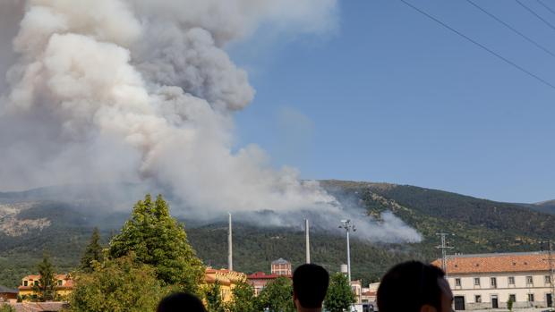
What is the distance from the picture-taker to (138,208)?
4594cm

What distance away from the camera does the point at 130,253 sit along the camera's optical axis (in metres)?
37.7

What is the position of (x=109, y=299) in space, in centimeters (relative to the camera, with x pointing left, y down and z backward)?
(737, 633, -3145)

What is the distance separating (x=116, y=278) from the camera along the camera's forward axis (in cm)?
3206

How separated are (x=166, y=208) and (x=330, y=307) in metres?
26.1

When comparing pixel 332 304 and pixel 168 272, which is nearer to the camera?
pixel 168 272

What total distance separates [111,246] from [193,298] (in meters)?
43.7

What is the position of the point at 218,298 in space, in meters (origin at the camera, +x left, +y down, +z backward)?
(4.23, 10.26, -51.62)

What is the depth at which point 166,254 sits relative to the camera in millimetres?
44062

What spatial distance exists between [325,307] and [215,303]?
20.4 meters

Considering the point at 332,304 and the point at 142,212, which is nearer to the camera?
the point at 142,212

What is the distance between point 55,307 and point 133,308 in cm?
2298

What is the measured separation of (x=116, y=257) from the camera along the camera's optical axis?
44.7 meters

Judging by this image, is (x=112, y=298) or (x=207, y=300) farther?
(x=207, y=300)

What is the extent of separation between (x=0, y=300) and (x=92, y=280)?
44011 mm

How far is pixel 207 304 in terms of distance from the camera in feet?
165

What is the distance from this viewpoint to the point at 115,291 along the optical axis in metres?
31.9

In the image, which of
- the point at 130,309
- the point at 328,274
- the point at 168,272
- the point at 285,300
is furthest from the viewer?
the point at 285,300

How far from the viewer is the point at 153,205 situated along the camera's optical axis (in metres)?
46.4

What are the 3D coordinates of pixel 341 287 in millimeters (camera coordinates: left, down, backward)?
(-6019, 12375, -67375)

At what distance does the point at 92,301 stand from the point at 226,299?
4949 centimetres

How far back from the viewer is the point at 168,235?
44688mm

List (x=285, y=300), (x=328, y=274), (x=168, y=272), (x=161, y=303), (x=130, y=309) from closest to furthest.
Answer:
(x=161, y=303)
(x=328, y=274)
(x=130, y=309)
(x=168, y=272)
(x=285, y=300)
